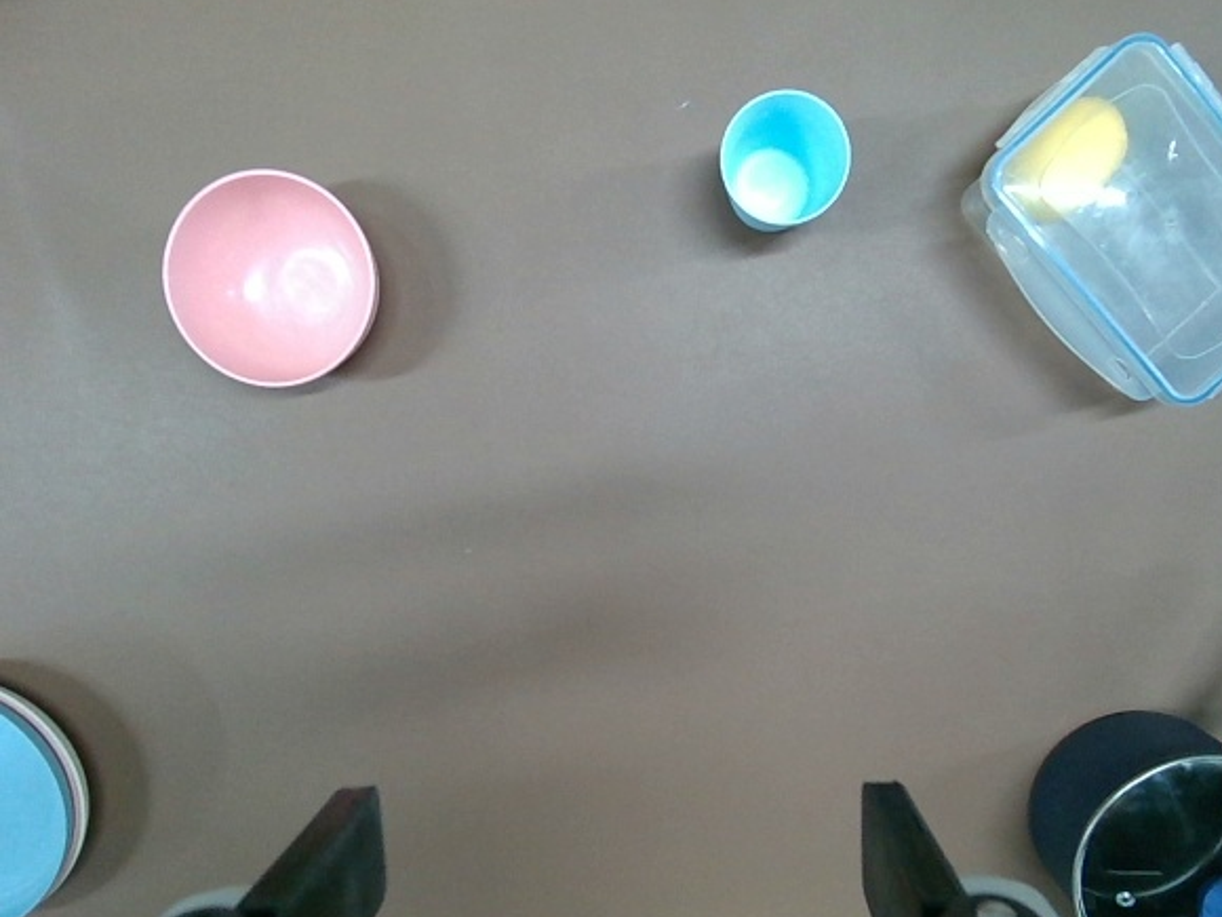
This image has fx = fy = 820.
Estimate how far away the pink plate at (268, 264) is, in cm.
54.5
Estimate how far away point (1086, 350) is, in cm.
52.8
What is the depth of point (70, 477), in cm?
59.0
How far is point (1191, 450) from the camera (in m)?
0.578
